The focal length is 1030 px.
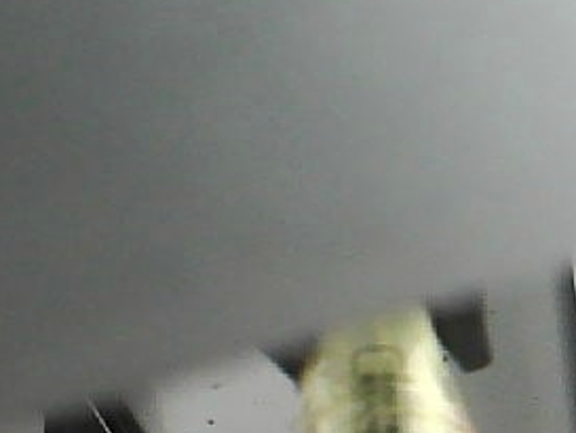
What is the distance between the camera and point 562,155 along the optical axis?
0.059m

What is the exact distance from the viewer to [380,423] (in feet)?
0.363

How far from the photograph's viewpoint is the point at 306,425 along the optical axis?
121 mm

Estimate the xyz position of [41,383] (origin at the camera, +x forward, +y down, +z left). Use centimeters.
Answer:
(7.1, 1.1, 1.7)

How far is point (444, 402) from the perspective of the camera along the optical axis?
11.6 cm

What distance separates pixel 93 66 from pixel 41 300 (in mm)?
18

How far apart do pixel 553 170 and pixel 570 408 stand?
3.539 feet

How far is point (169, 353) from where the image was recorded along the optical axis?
0.232ft

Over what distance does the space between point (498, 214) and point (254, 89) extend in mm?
18

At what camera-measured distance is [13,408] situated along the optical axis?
7.3 centimetres

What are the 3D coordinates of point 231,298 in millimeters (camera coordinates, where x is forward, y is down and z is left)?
(67, 5, 4)

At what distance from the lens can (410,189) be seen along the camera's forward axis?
2.40 inches

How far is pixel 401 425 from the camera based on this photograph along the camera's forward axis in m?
0.110

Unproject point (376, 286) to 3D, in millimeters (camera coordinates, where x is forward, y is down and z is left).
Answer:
(67, 5, -6)

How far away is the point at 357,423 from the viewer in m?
0.112

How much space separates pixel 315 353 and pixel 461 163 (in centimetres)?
6.9

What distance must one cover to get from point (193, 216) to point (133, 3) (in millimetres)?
15
